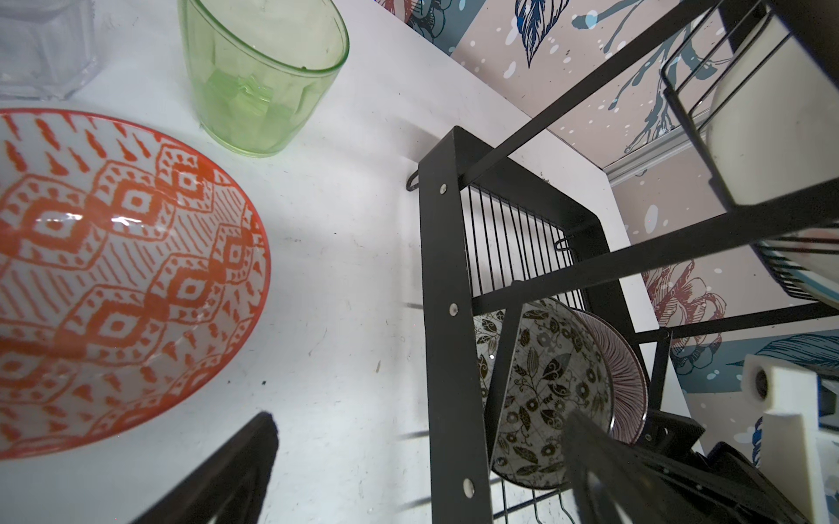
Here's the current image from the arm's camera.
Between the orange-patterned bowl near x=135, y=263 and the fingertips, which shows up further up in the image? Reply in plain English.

The orange-patterned bowl near x=135, y=263 is further up in the image.

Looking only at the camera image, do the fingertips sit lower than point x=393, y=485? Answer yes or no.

No.

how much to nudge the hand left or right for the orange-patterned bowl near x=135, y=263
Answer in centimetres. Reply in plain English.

Measured left/right from the fingertips, the orange-patterned bowl near x=135, y=263 sits 14.2 centimeters to the left.

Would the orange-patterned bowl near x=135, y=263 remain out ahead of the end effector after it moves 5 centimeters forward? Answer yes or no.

yes

